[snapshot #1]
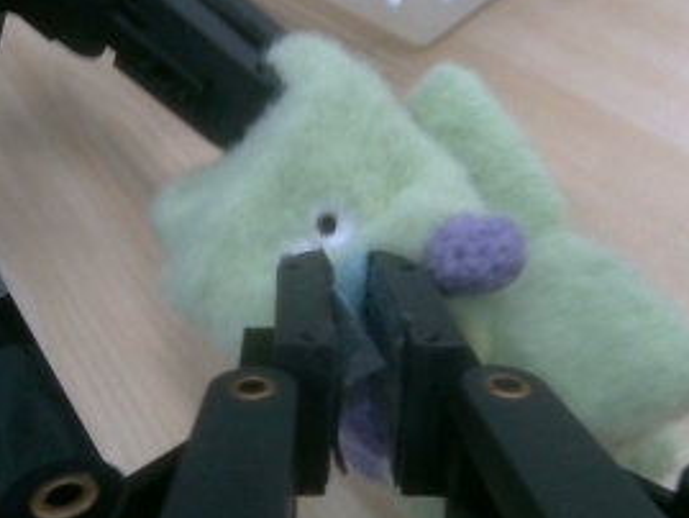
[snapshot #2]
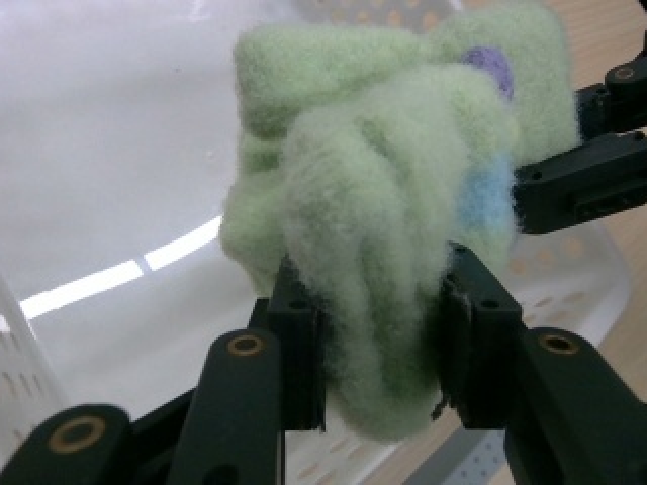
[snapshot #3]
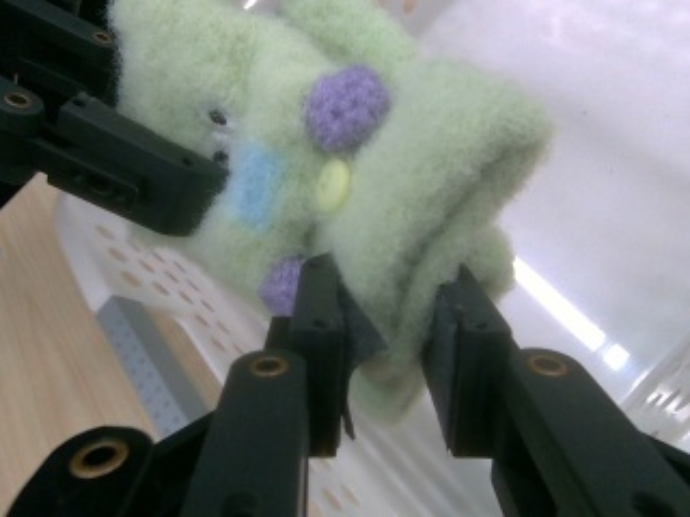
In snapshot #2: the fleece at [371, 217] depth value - 71 millimeters.
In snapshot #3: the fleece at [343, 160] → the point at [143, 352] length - 93 millimeters.
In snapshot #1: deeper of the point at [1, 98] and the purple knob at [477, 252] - The point at [1, 98].
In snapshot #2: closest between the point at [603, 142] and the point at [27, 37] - The point at [603, 142].
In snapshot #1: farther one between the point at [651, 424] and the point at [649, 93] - The point at [649, 93].
